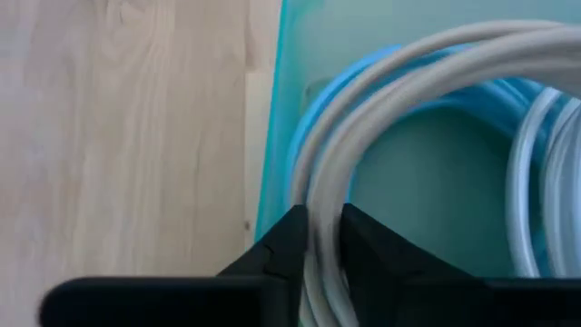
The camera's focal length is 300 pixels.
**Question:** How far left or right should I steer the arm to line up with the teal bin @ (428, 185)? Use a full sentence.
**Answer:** Laterally, the teal bin @ (428, 185) lies away from the gripper tips by 5.5 centimetres to the right.

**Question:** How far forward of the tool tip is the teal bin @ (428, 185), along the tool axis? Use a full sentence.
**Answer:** Along where the gripper points, the separation between its tips and the teal bin @ (428, 185) is 3.2 centimetres.

